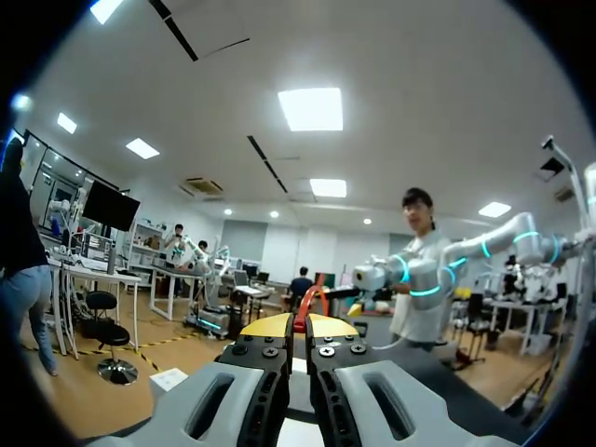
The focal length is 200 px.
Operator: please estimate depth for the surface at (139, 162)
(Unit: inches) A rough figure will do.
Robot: 111 in
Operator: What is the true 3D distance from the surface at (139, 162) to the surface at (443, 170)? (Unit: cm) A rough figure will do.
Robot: 548 cm
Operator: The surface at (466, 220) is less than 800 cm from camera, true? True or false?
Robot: true
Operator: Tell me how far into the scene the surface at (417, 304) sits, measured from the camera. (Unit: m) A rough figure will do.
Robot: 0.53 m
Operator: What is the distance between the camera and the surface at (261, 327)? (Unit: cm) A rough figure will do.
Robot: 9 cm
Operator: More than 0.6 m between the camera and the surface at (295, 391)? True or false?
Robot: false
